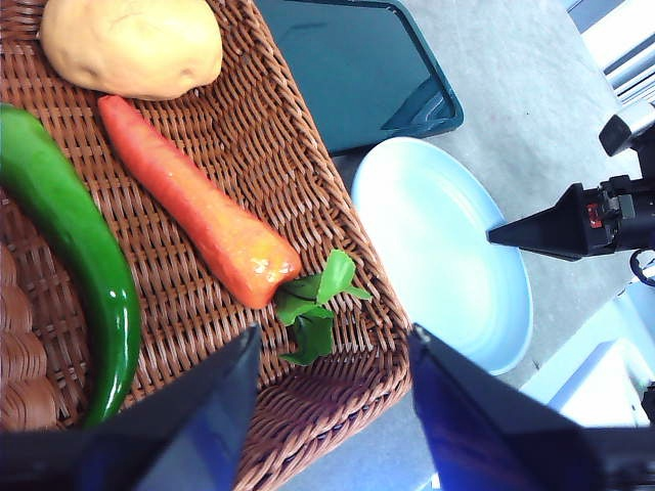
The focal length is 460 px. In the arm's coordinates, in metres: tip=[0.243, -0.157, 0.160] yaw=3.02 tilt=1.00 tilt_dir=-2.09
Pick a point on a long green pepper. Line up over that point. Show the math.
Long green pepper: pixel (72, 247)
Going straight down, the gripper lands at: (183, 434)
Error right in the picture ≈ -0.071 m
Error up in the picture ≈ 0.068 m
Picture right, in the arm's axes = (cos(yaw), sin(yaw)) = (cos(3.02), sin(3.02)) = (-0.993, 0.121)
Picture up, in the arm's axes = (-sin(yaw), cos(yaw)) = (-0.121, -0.993)
Move = error right × picture right + error up × picture up = -0.071 × (-0.993, 0.121) + 0.068 × (-0.121, -0.993) = (0.062, -0.076) m
New position = tip + move = (0.243, -0.157) + (0.062, -0.076) = (0.305, -0.233) m
Length of the move = √(0.062² + (-0.076)²) = 0.098 m
Lined up before the move (within 0.02 m)? 0.098 ≥ 0.02, so no
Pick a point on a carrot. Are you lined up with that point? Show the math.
Carrot: pixel (195, 210)
Going straight down, the gripper lands at: (183, 434)
Error right in the picture ≈ -0.022 m (measured parallel to the ground, though from here the point appears right of the landing spot)
Error up in the picture ≈ 0.104 m
Picture right, in the arm's axes = (cos(yaw), sin(yaw)) = (cos(3.02), sin(3.02)) = (-0.993, 0.121)
Picture up, in the arm's axes = (-sin(yaw), cos(yaw)) = (-0.121, -0.993)
Move = error right × picture right + error up × picture up = -0.022 × (-0.993, 0.121) + 0.104 × (-0.121, -0.993) = (0.009, -0.106) m
New position = tip + move = (0.243, -0.157) + (0.009, -0.106) = (0.252, -0.263) m
Length of the move = √(0.009² + (-0.106)²) = 0.106 m
Lined up (within 0.02 m)? 0.106 ≥ 0.02, so no
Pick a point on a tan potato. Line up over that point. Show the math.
Tan potato: pixel (134, 46)
Going straight down, the gripper lands at: (183, 434)
Error right in the picture ≈ -0.071 m
Error up in the picture ≈ 0.171 m
Picture right, in the arm's axes = (cos(yaw), sin(yaw)) = (cos(3.02), sin(3.02)) = (-0.993, 0.121)
Picture up, in the arm's axes = (-sin(yaw), cos(yaw)) = (-0.121, -0.993)
Move = error right × picture right + error up × picture up = -0.071 × (-0.993, 0.121) + 0.171 × (-0.121, -0.993) = (0.050, -0.178) m
New position = tip + move = (0.243, -0.157) + (0.050, -0.178) = (0.293, -0.335) m
Length of the move = √(0.050² + (-0.178)²) = 0.185 m
Lined up before the move (within 0.02 m)? 0.185 ≥ 0.02, so no
